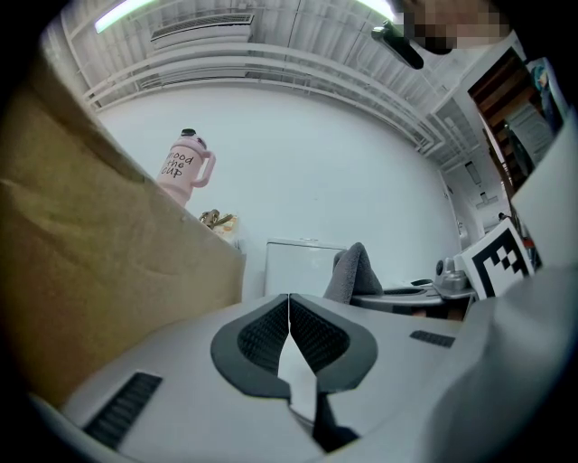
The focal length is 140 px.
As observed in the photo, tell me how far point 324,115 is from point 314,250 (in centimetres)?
152.1

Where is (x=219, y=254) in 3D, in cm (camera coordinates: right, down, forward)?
(-11.9, 4.3, 21.9)

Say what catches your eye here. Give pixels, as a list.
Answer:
- cloth (353,275)

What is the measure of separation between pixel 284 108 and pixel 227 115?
57.0 centimetres

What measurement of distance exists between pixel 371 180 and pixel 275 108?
116.0 centimetres

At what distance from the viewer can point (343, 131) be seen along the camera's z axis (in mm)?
1191

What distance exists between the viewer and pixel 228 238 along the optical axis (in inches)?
18.03

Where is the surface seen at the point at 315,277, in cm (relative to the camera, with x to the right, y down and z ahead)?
(10.9, 19.0, 52.4)

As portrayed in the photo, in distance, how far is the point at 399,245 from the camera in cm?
95.7

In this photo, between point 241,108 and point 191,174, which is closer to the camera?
point 191,174

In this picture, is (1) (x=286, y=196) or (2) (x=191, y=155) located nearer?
(2) (x=191, y=155)

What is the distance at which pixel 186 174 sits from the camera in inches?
9.80

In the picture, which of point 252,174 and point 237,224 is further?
point 252,174

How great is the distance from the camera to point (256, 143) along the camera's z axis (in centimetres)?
90.3

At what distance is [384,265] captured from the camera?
2.861 ft

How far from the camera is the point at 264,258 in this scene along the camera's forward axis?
70.7cm

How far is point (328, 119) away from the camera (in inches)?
47.07

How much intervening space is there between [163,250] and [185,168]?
0.879 feet
